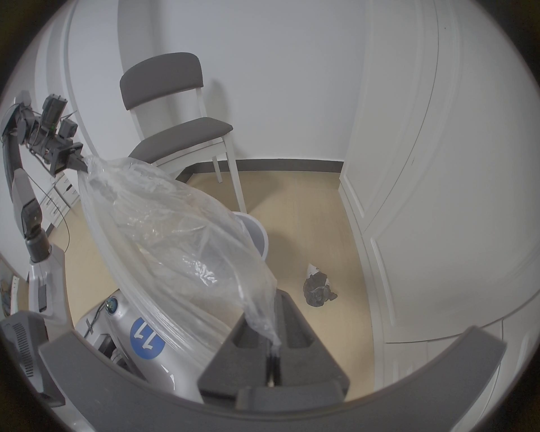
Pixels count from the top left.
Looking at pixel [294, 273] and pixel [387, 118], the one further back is pixel [294, 273].
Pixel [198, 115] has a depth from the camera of 73 centimeters.
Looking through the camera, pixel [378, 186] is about 42 centimeters away.
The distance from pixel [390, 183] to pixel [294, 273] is 46 centimeters.
